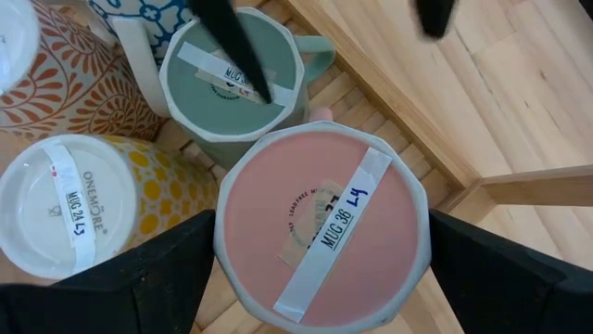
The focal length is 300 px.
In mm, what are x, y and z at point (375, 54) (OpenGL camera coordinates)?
(69, 98, -256)

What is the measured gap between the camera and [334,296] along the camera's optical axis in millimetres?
93

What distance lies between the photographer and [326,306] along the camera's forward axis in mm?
92

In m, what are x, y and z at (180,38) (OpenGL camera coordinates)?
(-0.057, 0.065, -0.150)

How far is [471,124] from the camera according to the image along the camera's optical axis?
0.811ft

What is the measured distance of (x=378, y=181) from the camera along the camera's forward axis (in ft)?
0.337

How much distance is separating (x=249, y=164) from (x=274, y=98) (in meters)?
0.059

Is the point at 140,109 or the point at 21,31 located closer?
the point at 21,31

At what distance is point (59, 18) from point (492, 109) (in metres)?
0.302

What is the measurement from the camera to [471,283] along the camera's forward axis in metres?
0.081

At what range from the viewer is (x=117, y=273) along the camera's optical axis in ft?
0.206

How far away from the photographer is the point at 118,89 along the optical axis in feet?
0.596

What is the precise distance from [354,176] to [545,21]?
281 mm

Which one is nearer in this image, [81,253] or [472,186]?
[81,253]

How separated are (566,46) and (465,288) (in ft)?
0.937

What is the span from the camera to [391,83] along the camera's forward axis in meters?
0.232

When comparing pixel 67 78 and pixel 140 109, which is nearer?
pixel 67 78

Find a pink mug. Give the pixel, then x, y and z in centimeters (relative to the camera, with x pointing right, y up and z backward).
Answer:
(319, 227), at (0.8, -1.9, -10.0)
